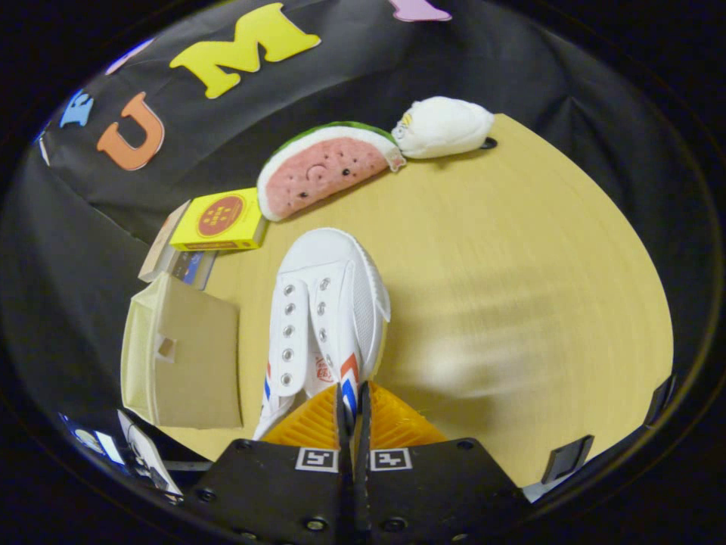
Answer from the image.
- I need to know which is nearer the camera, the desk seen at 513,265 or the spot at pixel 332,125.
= desk seen at 513,265
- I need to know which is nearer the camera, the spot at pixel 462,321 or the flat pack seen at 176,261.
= spot at pixel 462,321
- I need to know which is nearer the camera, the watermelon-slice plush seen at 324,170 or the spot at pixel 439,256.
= spot at pixel 439,256
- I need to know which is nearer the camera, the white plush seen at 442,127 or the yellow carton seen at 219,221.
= white plush
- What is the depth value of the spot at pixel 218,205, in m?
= 0.502
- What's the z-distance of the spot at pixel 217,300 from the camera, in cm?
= 35.3
